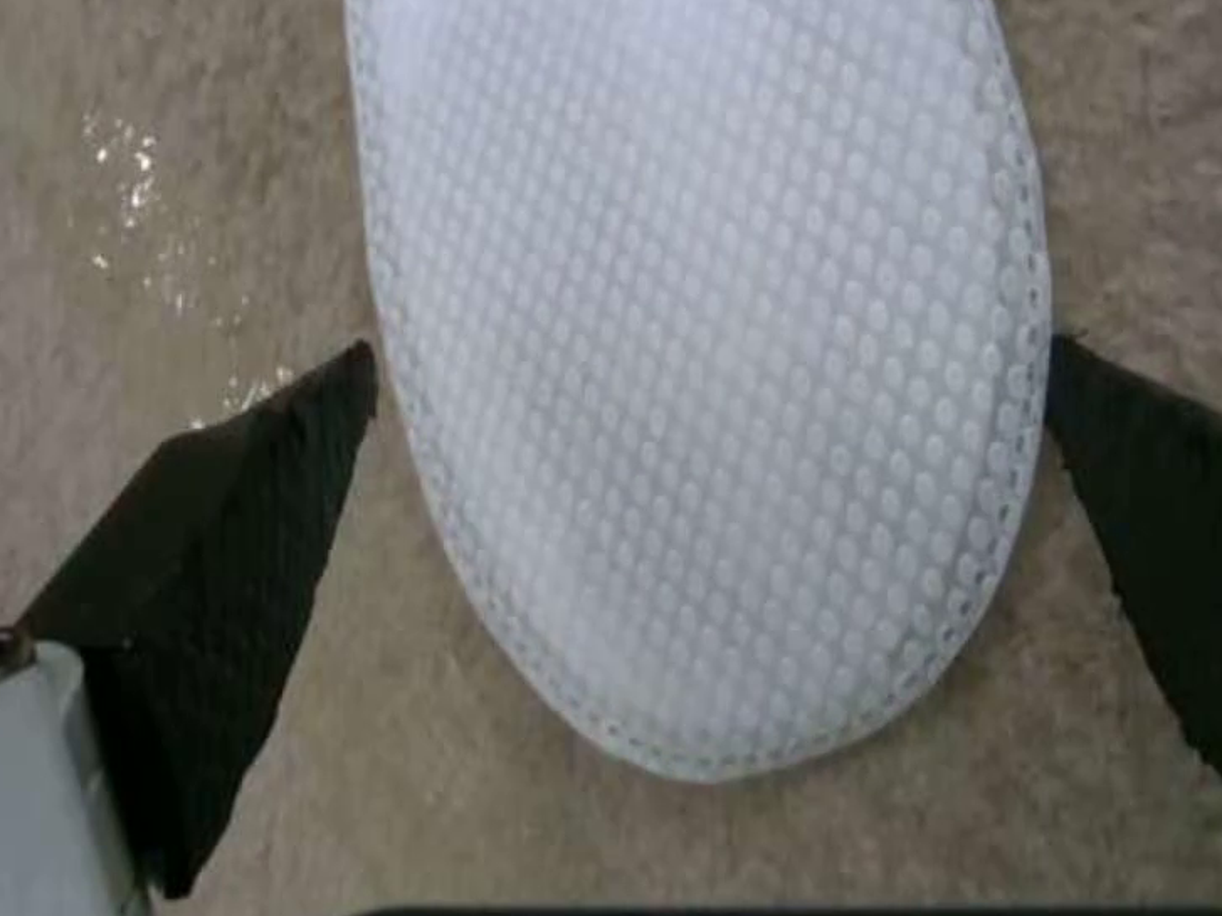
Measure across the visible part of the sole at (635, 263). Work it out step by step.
True size ≈ 11.6 cm
Edges: (374, 291), (1043, 222)
Size in pixels = sqrt((1043 - 374)^2 + (291 - 222)^2) = 673 px
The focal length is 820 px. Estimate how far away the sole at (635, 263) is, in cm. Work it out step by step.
Depth = focal length * true size / size in pixels = 820 * 11.6 / 673 = 14.1 cm
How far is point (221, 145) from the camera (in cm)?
18.3
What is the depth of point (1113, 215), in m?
0.111
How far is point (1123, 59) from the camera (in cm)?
11.1
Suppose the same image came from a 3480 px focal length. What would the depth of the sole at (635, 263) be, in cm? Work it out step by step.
Depth = focal length * true size / size in pixels = 3480 * 11.6 / 673 = 60.0 cm
